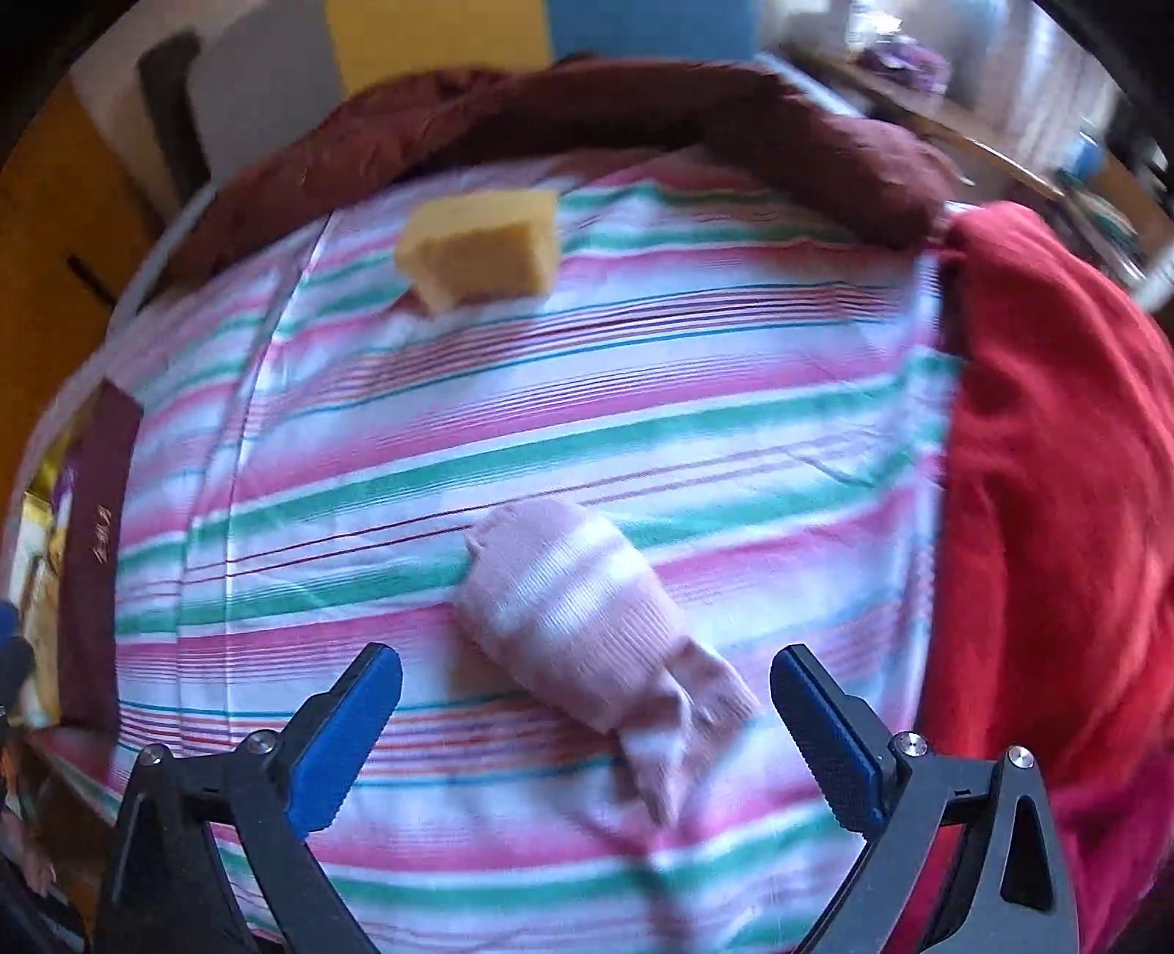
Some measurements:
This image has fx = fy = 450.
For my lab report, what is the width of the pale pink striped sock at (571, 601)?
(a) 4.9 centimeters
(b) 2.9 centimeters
(a)
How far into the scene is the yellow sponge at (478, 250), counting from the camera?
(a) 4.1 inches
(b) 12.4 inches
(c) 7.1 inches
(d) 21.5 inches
(c)
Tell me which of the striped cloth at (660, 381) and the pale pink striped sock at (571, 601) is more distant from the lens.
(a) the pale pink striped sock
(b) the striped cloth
(b)
